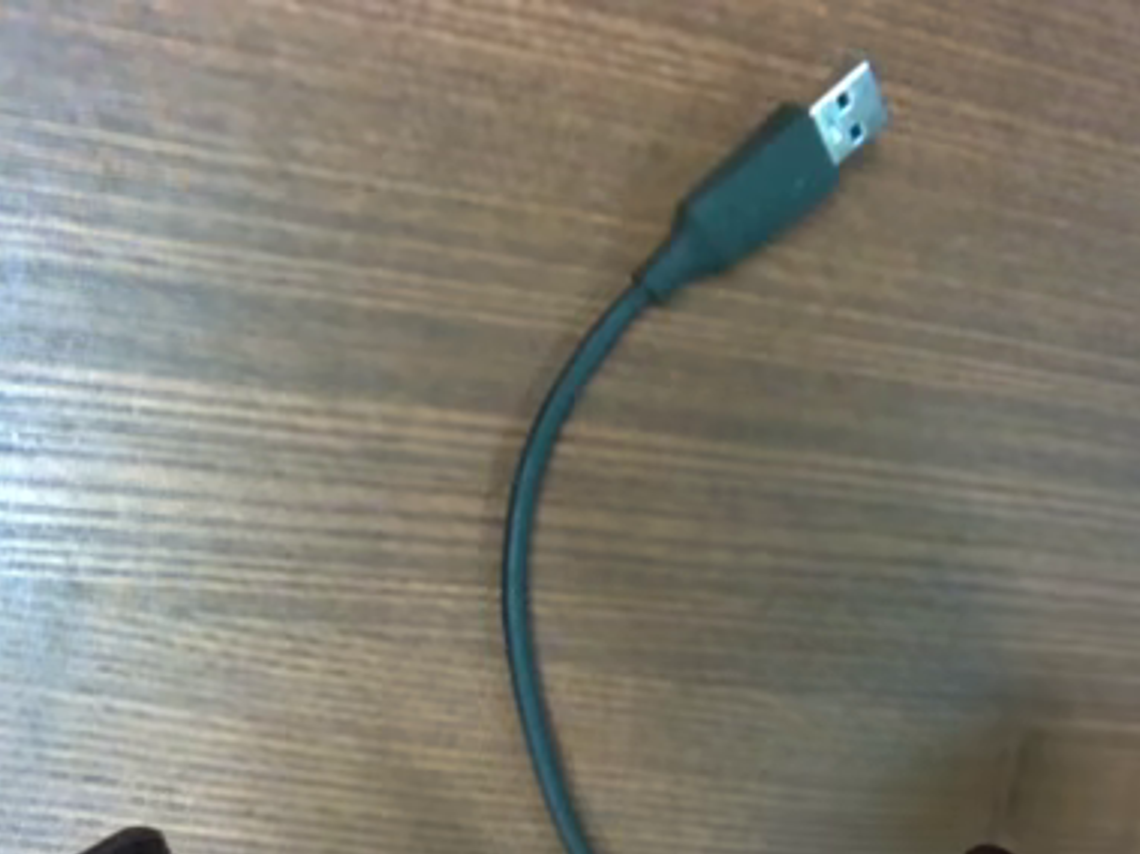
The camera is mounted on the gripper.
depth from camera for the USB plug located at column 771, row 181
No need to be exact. 0.16 meters
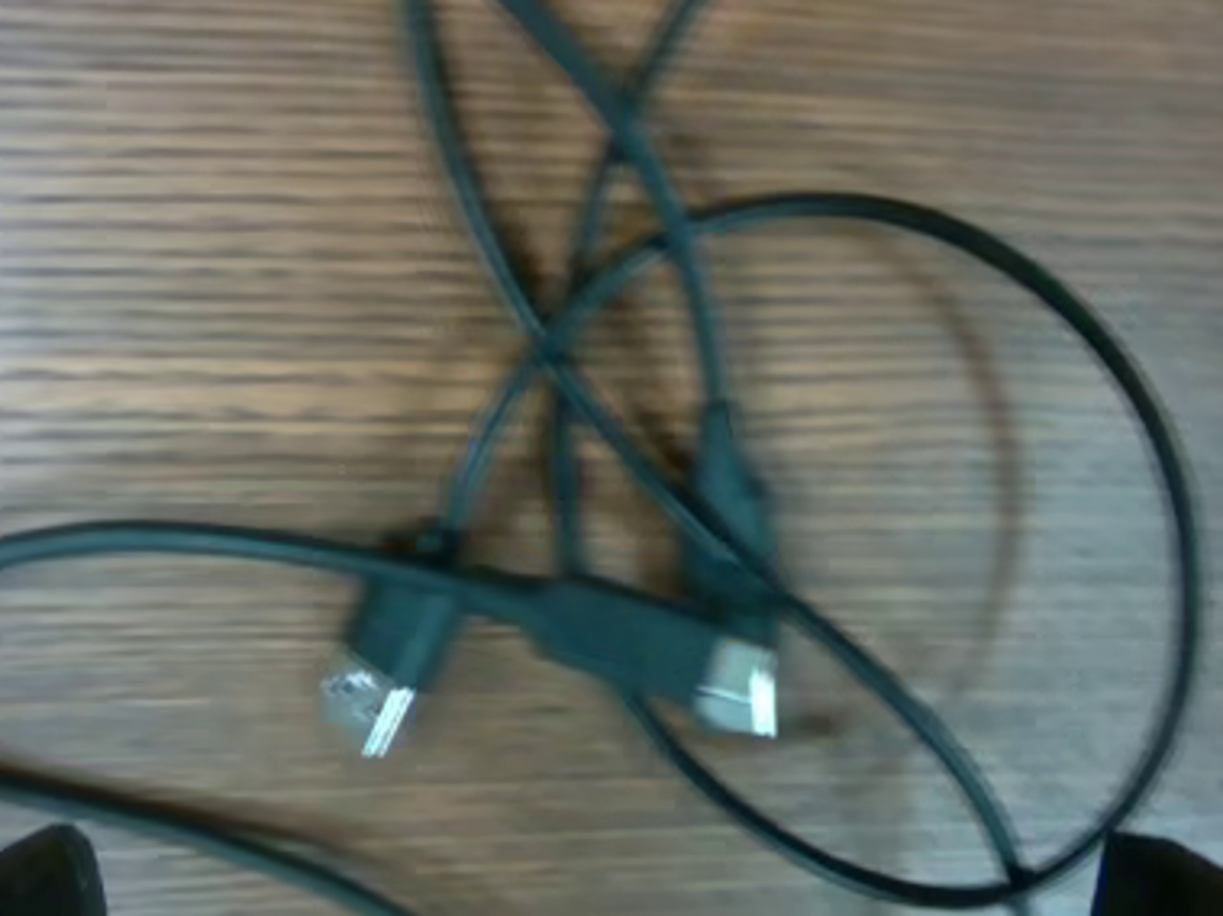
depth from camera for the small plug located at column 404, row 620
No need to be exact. 0.15 meters
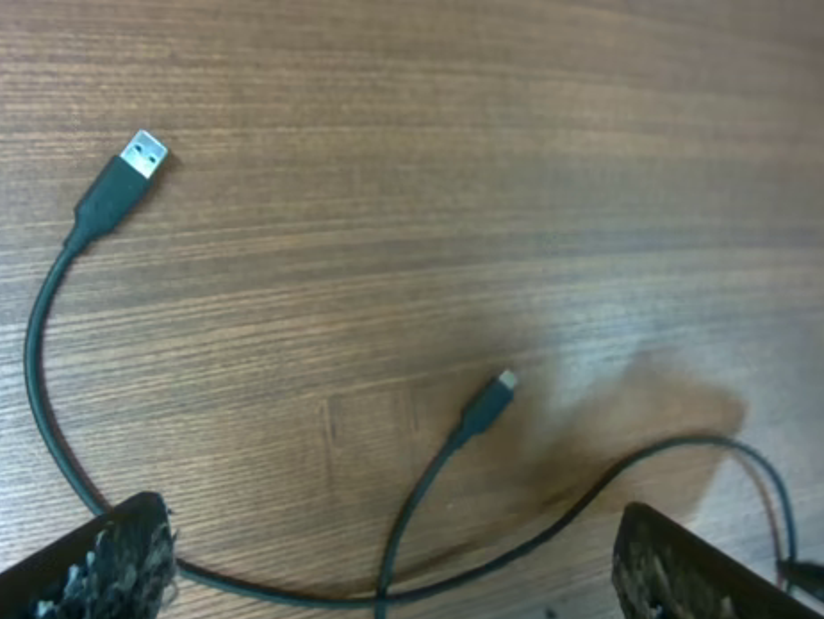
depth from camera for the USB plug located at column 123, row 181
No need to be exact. 0.20 meters
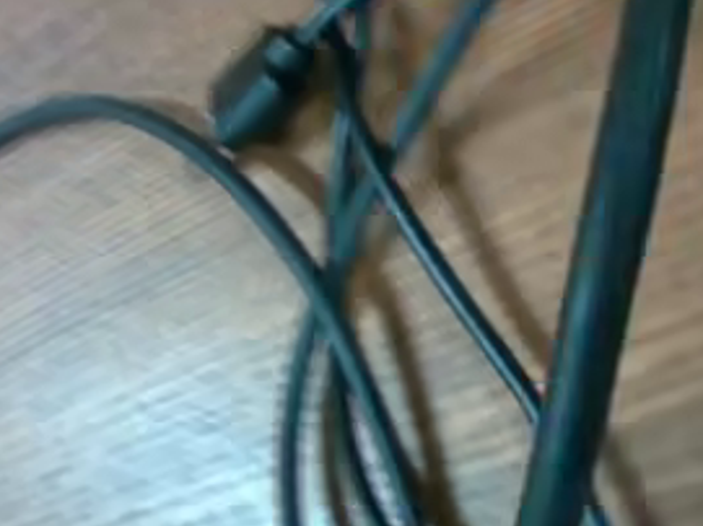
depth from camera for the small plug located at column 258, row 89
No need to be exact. 0.14 meters
